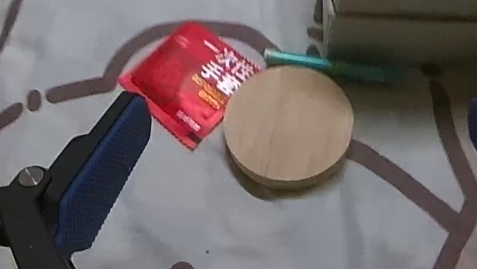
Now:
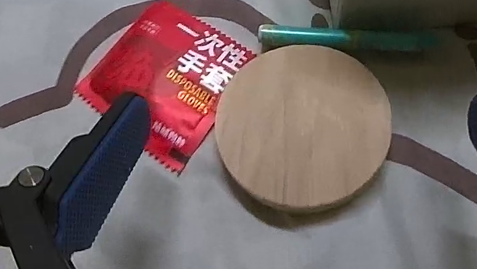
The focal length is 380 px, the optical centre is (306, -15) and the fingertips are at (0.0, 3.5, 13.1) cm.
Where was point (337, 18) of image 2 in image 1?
[325, 50]
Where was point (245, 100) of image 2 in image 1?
[247, 102]
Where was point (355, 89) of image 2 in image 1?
[329, 104]
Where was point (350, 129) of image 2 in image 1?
[321, 131]
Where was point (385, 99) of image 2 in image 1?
[351, 113]
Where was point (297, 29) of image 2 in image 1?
[293, 55]
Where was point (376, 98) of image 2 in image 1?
[344, 112]
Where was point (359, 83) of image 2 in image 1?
[334, 99]
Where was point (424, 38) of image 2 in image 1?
[391, 72]
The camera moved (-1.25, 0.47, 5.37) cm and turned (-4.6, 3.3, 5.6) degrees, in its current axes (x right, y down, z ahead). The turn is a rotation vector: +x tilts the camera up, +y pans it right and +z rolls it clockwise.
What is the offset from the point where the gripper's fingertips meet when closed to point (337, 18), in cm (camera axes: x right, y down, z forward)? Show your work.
Same point in image 1: (325, 50)
Lens distortion: small
Corrected for the turn = (325, 50) rotated by (4.6, -3.3, -5.6) degrees = (308, 18)
Parallax in x = 308 − 337 = -29 px
Pixels from centre = 308 − 306 = 2 px
Depth = (focal length × move right − pixels from centre × move ahead) ÷ parallax = (380 × (-1.25) − 2 × 5.37) ÷ (-29) = (-475 − 10.74) ÷ (-29) = -485.74 ÷ (-29) = 16.7 cm
Right of the camera = (x − centre x) × depth ÷ focal length = (337 − 306) × 16.7 ÷ 380 = 1.4 cm
Down from the camera = (y − centre y) × depth ÷ focal length = (18 − (-15)) × 16.7 ÷ 380 = 1.5 cm
From the fingertips = (right, down, depth) − fingertips = (1.4, 1.5, 16.7) − (0.0, 3.5, 13.1) = (1.4, -2.0, 3.6) cm
Is that point where the fingertips would close? no
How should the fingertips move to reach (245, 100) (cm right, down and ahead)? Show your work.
Same point in image 1: (247, 102)
Lens distortion: too large to triangulate
Depth ≈ 13.8 cm
Right of the camera ≈ -2.3 cm
Down from the camera ≈ 4.4 cm
From the fingertips = (right, down, depth) − fingertips = (-2.3, 4.4, 13.8) − (0.0, 3.5, 13.1) = (-2.3, 0.9, 0.7) cm
Is that point where the fingertips would close? maybe
